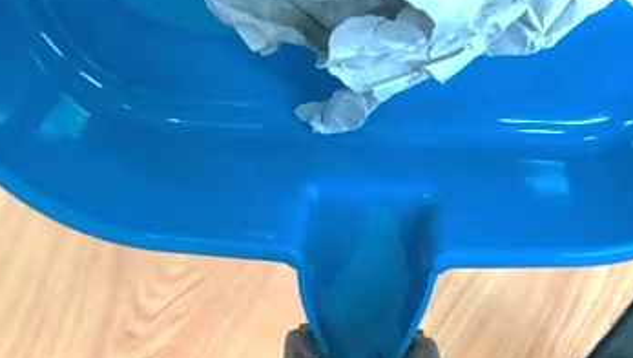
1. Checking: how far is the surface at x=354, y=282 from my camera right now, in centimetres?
Around 12.1 centimetres
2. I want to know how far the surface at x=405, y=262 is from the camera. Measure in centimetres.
Around 11.9 centimetres
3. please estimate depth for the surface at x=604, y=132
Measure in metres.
Around 0.119 metres
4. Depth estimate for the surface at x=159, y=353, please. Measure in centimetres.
Around 32.1 centimetres
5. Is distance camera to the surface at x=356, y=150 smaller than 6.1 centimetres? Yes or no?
No
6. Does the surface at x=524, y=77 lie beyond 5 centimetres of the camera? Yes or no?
Yes
